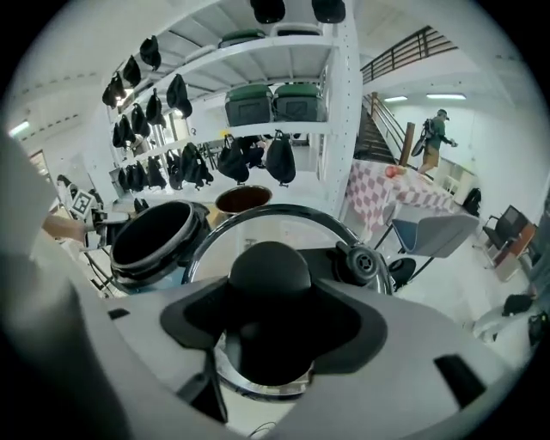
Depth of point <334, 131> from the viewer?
50.9 cm
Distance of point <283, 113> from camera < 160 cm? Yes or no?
yes
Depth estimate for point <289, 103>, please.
60.6 cm
